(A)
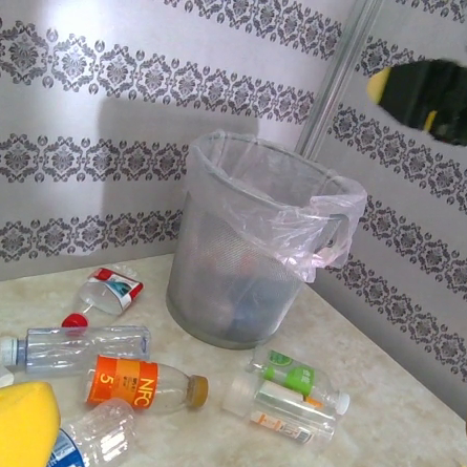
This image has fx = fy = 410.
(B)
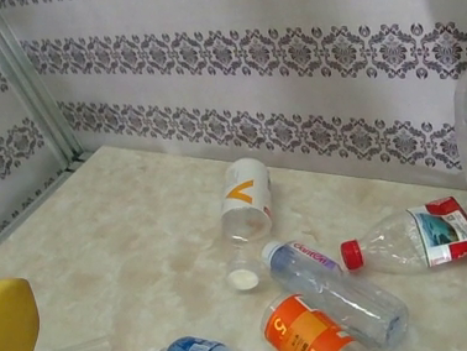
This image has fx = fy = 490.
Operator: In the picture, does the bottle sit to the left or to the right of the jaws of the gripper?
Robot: right
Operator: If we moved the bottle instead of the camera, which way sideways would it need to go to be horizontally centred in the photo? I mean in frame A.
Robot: right
